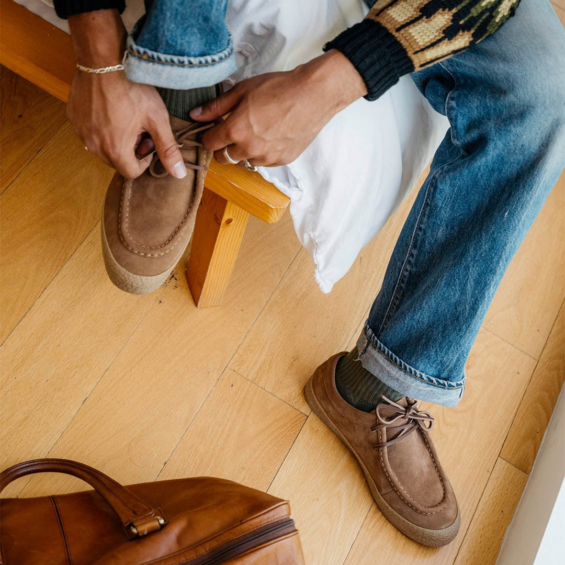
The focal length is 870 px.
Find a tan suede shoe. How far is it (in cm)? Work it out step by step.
Position in the image: (391, 458)
Edges: (319, 366), (453, 537)
Size in pixels = √((453 - 319)² + (537 - 366)²) = 217 px
True size ≈ 27.8 cm
Depth = focal length · true size / size in pixels = 870 · 27.8 / 217 = 111.5 cm
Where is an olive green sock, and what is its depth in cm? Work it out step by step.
Position in the image: (361, 384)
Edges: (337, 363), (395, 401)
Size in pixels = √((395 - 337)² + (401 - 363)²) = 69 px
True size ≈ 8.9 cm
Depth = focal length · true size / size in pixels = 870 · 8.9 / 69 = 112.2 cm
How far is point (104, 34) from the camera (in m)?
0.830
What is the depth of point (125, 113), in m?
0.841
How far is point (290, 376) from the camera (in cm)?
118.9
